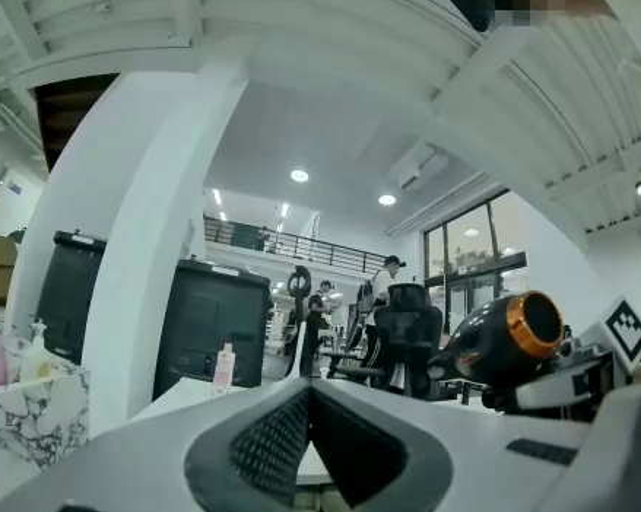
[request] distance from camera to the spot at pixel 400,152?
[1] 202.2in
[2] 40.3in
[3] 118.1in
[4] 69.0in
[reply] 1
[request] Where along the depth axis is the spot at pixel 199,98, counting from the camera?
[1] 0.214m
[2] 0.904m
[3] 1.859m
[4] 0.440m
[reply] 2
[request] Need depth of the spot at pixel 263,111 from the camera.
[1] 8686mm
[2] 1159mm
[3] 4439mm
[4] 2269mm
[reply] 3
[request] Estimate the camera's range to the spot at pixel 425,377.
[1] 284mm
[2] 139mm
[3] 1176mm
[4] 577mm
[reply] 3
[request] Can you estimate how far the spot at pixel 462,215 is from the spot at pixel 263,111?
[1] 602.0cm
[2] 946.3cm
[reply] 1
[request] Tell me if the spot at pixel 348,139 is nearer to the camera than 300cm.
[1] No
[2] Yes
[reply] 1
